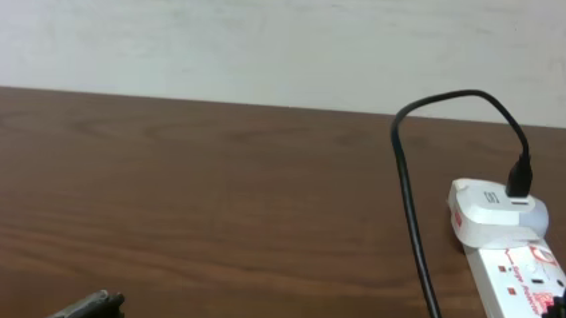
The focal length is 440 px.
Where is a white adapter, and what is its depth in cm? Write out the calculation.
Pixel: (499, 222)
Edge pixels: (480, 295), (558, 267)
Size in pixels = sqrt((558 - 480)^2 + (295 - 267)^2) = 83 px
True size: about 6.1 cm
Distance = focal length * true size / size in pixels = 440 * 6.1 / 83 = 32.3 cm
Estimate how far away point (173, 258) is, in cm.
33.9
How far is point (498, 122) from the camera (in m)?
0.591
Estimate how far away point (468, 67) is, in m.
0.565
